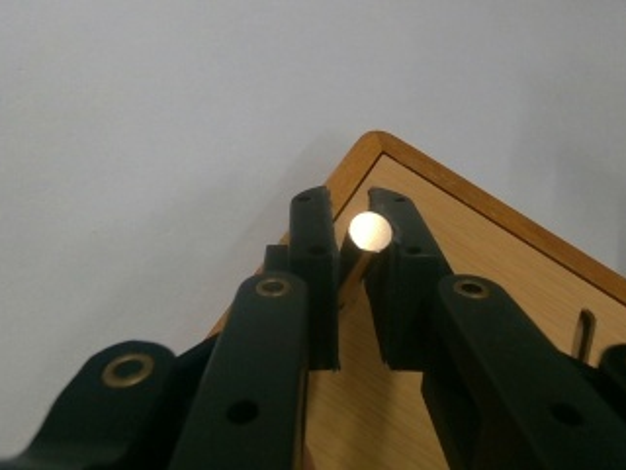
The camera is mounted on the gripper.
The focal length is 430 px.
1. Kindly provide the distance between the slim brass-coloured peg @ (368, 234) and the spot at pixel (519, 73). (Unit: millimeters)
184 millimeters
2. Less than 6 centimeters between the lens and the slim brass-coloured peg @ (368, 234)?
No
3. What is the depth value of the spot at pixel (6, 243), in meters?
0.110 meters
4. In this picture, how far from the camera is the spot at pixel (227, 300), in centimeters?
12.4 centimeters
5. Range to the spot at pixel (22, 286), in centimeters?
10.8 centimeters
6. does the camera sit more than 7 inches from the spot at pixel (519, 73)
Yes
